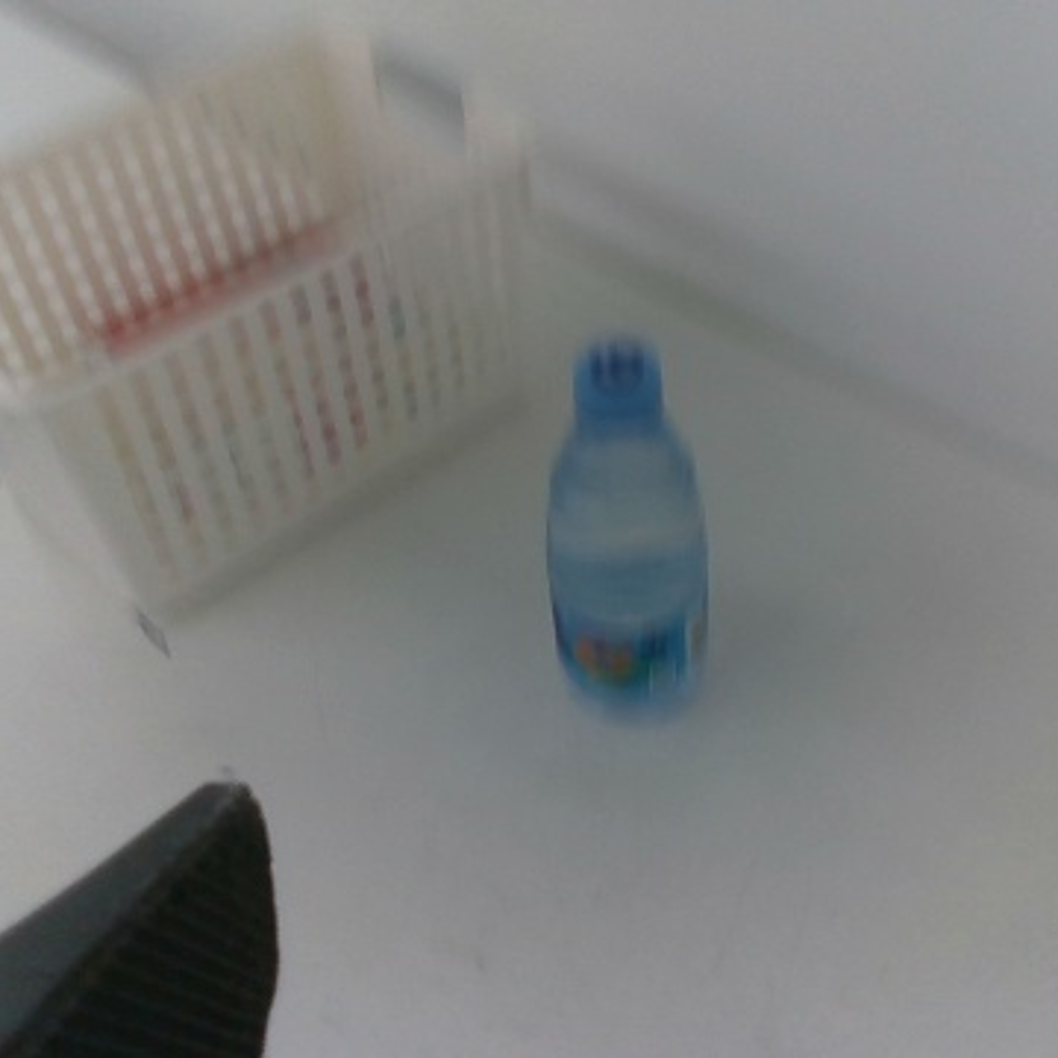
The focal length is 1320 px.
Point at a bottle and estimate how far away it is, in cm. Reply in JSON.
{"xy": [627, 536], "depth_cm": 49.1}
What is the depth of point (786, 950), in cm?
48.1
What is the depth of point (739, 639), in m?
0.59
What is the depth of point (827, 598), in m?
0.60
